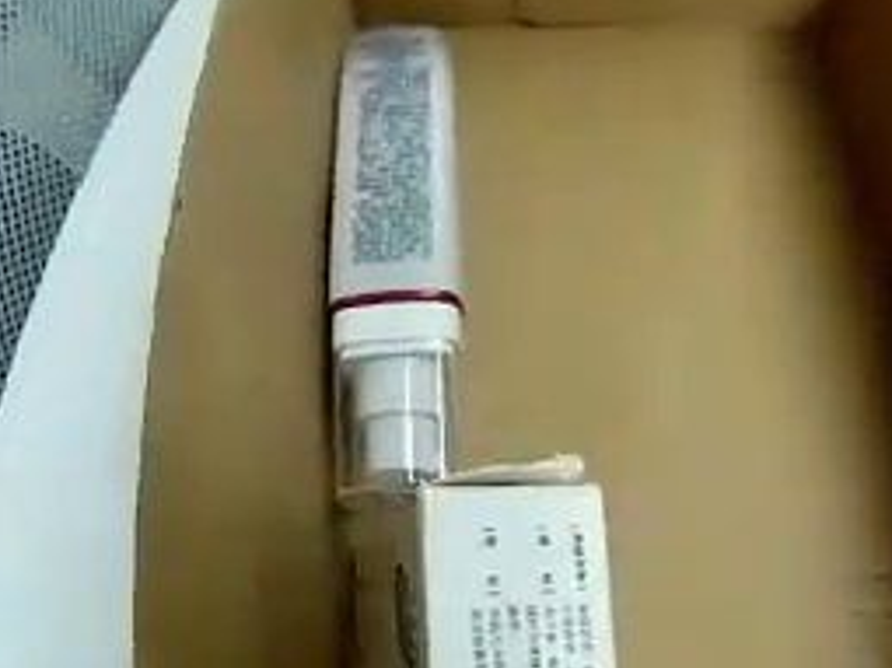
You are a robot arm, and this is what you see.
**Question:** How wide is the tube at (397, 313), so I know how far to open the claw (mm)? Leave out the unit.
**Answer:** 27

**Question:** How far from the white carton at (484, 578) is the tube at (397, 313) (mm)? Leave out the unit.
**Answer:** 76

